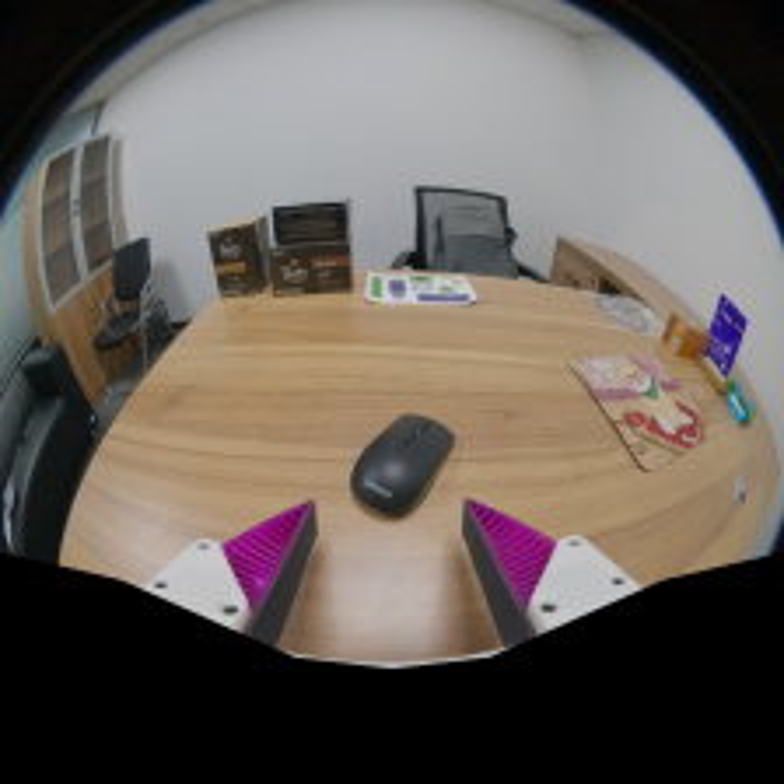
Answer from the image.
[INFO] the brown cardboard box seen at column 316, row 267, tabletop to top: 0.08 m
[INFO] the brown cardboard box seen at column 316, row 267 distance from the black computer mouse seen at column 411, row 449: 0.39 m
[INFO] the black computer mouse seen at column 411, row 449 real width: 0.05 m
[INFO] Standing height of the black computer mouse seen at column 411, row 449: 0.03 m
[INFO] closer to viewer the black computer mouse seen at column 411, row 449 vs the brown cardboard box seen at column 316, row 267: The black computer mouse
